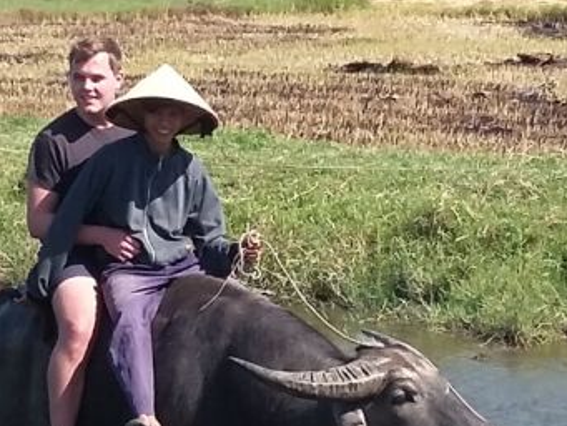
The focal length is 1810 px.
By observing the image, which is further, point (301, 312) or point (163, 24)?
point (163, 24)

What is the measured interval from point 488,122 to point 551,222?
6.89 metres

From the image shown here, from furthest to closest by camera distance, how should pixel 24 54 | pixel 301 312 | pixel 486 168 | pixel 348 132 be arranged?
pixel 24 54 → pixel 348 132 → pixel 486 168 → pixel 301 312

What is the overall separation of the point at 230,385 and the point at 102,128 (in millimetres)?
1033

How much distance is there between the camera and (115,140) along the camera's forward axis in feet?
18.8

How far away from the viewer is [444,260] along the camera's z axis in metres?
10.3

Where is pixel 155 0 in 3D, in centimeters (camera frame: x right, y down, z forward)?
(-259, -428, 3650)

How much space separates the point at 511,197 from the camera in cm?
1125

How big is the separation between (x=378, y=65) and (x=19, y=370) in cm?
1743

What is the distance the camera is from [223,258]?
5.73 meters

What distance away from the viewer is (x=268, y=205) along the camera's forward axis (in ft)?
36.9

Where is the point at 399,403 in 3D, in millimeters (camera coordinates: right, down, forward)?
(325, 534, 5092)

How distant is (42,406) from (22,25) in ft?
82.9

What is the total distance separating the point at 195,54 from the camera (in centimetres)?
2513

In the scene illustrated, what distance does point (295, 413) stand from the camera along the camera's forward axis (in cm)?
524

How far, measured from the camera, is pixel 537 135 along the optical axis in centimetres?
1640

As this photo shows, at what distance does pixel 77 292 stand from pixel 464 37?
903 inches

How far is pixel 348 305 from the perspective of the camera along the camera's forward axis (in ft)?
33.5

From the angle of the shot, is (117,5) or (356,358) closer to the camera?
(356,358)

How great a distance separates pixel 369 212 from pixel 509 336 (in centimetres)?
155

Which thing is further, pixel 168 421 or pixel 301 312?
pixel 301 312

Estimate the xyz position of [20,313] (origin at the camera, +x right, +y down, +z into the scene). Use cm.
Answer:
(-90, 35, 617)

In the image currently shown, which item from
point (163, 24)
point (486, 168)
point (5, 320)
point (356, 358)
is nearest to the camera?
point (356, 358)
